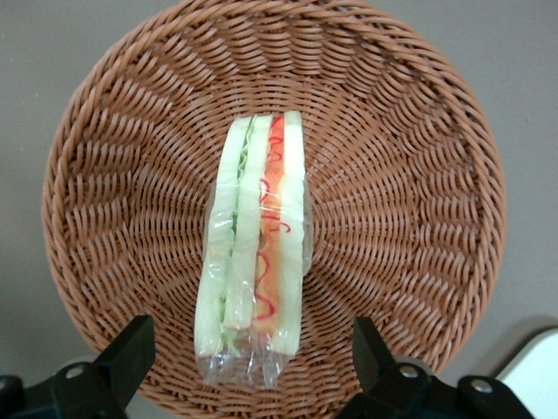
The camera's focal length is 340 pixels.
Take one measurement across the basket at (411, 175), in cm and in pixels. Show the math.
Actual size ≈ 29.0 cm
Opposite edges: (42, 209), (505, 209)
Size in pixels = 505 - 42 = 463 px
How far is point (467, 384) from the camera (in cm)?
9.7
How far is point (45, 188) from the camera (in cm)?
21.3
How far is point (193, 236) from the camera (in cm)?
25.8
